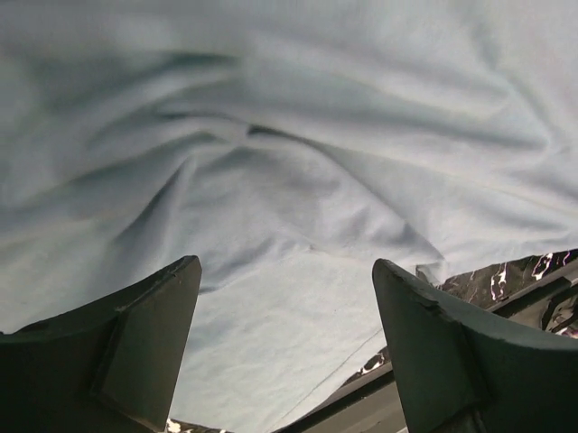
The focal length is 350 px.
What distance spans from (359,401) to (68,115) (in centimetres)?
35.2

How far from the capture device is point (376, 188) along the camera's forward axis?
0.705 feet

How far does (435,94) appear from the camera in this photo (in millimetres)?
196

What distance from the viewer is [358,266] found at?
0.25m

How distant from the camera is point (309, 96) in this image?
0.17 metres

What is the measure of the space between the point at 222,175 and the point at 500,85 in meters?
0.18

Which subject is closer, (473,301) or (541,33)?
(541,33)

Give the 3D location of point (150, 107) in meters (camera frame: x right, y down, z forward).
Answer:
(-0.057, -0.046, 0.143)

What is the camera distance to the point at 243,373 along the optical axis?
25.7 centimetres

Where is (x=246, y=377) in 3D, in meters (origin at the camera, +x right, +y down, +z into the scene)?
(-0.033, 0.118, 0.261)

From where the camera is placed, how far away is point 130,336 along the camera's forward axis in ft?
0.28

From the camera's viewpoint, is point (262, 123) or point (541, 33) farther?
point (541, 33)

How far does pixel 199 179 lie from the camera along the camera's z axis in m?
0.17

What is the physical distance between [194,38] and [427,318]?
0.13 meters

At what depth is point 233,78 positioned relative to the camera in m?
0.15

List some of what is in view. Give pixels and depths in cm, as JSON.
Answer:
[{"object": "cloth", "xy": [289, 179], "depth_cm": 18.7}]

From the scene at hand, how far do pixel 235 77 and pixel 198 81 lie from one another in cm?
1.6

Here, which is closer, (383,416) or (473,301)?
(473,301)
